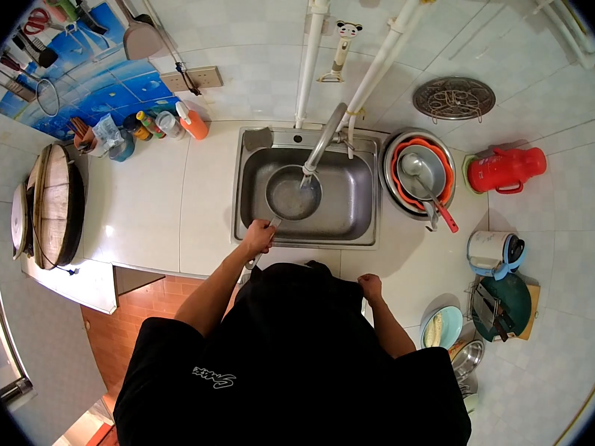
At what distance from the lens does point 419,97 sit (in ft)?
1.756

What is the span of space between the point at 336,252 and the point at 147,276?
1.041m

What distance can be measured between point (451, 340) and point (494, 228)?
58.7 centimetres

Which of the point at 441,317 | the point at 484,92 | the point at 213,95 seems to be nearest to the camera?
the point at 484,92

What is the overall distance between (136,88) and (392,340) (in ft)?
3.304

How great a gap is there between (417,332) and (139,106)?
1.408 m

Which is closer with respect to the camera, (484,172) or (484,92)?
(484,92)

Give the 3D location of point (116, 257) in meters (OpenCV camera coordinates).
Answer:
(-0.788, 0.147, 0.759)

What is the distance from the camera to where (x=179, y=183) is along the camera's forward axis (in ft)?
2.573

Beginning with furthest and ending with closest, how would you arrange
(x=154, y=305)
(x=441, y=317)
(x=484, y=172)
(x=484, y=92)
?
(x=154, y=305) > (x=441, y=317) > (x=484, y=172) > (x=484, y=92)

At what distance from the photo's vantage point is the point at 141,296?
145.5cm

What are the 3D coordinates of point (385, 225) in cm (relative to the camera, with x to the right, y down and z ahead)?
(33.2, 0.8, 82.0)

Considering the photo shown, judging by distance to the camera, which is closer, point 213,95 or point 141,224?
point 213,95

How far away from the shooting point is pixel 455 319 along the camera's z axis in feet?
2.544

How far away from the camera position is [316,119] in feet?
2.549

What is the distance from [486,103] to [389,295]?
2.556 ft

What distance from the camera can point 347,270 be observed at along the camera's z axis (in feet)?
2.645

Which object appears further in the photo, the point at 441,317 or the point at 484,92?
the point at 441,317

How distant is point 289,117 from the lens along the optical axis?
0.782 meters

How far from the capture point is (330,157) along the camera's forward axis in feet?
2.809

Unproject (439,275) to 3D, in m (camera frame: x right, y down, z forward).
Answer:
(0.615, 0.229, 0.841)

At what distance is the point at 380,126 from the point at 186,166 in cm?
75.5

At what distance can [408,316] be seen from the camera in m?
0.823
